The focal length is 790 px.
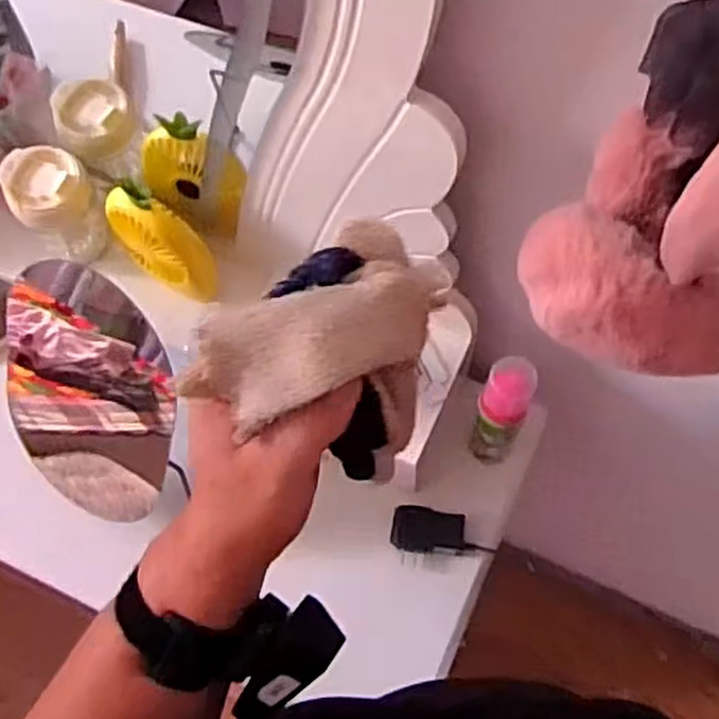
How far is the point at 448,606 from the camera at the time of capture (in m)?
0.740

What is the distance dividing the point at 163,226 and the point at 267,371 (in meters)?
0.430

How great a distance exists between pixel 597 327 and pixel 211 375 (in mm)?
215

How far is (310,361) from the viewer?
273 millimetres

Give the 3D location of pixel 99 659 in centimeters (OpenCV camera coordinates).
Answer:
(-12.0, 13.8, 35.7)

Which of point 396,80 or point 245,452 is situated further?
point 396,80

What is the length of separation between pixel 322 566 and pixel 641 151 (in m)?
0.473

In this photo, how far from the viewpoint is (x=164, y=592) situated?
13.45 inches

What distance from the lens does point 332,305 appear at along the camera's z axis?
27.6cm

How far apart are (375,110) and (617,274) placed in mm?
197

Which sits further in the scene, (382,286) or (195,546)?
(195,546)

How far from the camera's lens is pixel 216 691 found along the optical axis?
39.4 cm

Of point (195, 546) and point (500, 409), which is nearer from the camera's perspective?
point (195, 546)

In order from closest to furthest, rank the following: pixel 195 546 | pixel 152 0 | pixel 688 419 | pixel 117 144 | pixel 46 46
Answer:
pixel 195 546 → pixel 117 144 → pixel 688 419 → pixel 46 46 → pixel 152 0

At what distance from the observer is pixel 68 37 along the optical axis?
992 mm

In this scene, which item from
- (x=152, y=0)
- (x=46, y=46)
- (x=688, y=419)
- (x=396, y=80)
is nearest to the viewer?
(x=396, y=80)

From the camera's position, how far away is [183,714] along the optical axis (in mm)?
375

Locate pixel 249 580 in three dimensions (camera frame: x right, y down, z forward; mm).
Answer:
(-49, 98, 347)

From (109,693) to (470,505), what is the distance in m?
0.460

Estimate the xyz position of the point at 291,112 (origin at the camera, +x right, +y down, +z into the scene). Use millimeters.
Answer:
(-46, -166, 541)

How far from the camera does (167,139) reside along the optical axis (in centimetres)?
71.9

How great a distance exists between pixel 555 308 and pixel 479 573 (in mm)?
398

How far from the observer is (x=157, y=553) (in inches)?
13.91
